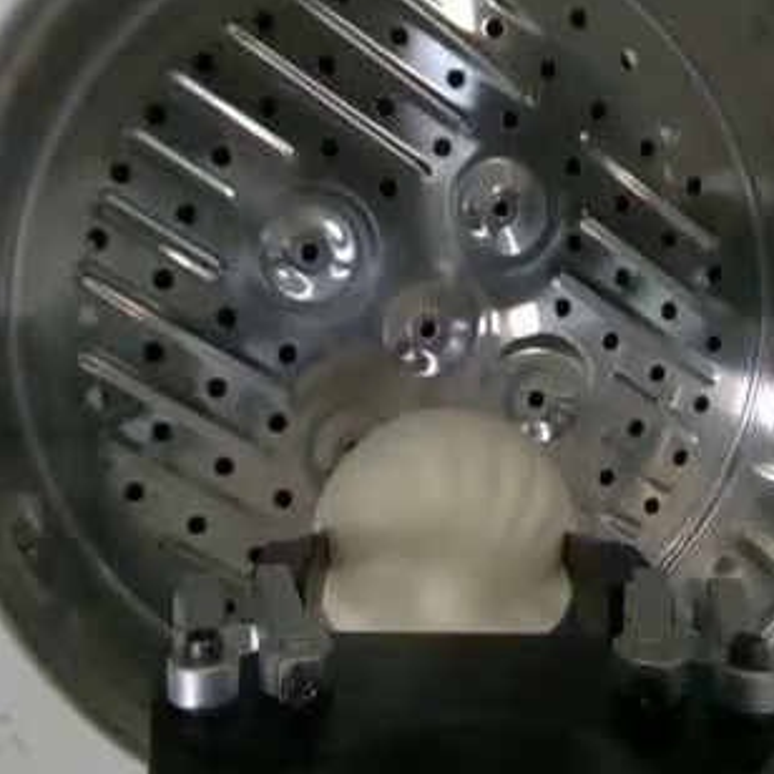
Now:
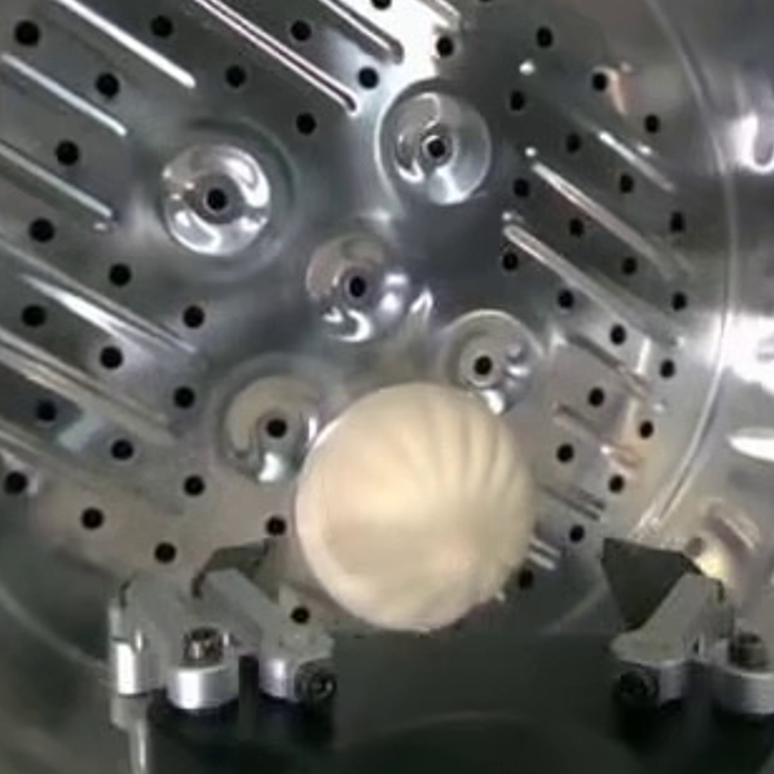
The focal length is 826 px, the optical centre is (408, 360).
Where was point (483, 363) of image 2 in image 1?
[536, 397]
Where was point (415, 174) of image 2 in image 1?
[482, 231]
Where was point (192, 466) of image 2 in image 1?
[283, 481]
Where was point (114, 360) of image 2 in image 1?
[219, 390]
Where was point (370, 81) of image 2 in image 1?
[444, 150]
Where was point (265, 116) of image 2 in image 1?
[353, 182]
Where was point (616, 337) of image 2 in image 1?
[656, 375]
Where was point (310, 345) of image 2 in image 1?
[386, 379]
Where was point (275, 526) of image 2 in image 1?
hidden
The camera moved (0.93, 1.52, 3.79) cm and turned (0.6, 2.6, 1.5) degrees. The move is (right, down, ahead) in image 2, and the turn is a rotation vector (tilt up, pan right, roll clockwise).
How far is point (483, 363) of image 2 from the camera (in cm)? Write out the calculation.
Same point in image 1: (536, 397)
Lens distortion: small
Without the rotation = (536, 397) rotated by (-0.6, -2.6, -1.5) degrees = (499, 403)
Parallax in y = 403 - 363 = 40 px
Pixels from centre = 403 - 360 = 43 px
Depth = (focal length · move down - pixels from centre · move ahead) / parallax = (826 · 1.52 - 43 · 3.79) / 40 = (1255.52 - 162.97) / 40 = 1092.55 / 40 = 27.3 cm
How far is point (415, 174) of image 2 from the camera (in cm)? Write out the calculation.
Same point in image 1: (482, 231)
Lens distortion: small
Without the rotation = (482, 231) rotated by (-0.6, -2.6, -1.5) degrees = (441, 239)
Parallax in y = 239 - 174 = 65 px
Pixels from centre = 239 - 360 = -121 px
Depth = (focal length · move down - pixels from centre · move ahead) / parallax = (826 · 1.52 - (-121) · 3.79) / 65 = (1255.52 - (-458.59)) / 65 = 1714.11 / 65 = 26.4 cm
